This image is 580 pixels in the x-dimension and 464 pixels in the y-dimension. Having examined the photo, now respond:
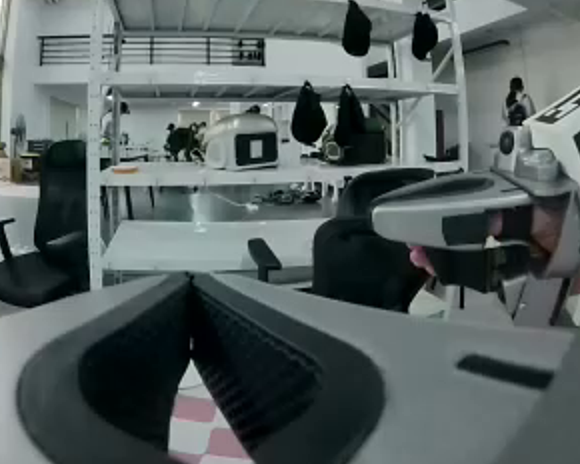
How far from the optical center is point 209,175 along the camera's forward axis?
1.218 m

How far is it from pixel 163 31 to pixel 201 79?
75.6 cm

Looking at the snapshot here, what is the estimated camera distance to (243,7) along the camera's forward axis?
121.6 centimetres

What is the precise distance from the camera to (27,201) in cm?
295.2

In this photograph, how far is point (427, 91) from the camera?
1558 mm

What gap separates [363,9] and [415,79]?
869 mm

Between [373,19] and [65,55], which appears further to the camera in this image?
[65,55]

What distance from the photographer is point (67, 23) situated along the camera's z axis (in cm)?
443.2

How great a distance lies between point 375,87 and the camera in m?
1.408

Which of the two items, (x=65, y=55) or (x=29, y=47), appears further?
(x=65, y=55)

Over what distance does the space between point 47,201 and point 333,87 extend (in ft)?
5.527

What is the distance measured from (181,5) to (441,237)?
4.992 feet

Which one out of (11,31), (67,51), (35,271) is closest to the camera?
(35,271)

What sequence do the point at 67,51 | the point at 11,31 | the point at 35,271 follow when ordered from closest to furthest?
the point at 35,271 → the point at 11,31 → the point at 67,51

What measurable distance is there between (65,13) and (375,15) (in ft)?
23.921

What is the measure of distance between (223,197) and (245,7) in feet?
10.966

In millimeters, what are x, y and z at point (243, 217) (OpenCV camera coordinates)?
(-519, -159, 3482)

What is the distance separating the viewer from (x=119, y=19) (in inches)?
44.58

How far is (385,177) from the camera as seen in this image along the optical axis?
0.872 metres

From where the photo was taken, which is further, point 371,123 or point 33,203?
point 33,203

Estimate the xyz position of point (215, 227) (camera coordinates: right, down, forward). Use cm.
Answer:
(-42.6, -1.8, 176.4)

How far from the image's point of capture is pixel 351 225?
85.8cm

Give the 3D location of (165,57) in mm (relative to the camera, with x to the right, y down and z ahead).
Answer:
(-2785, -4068, 5843)
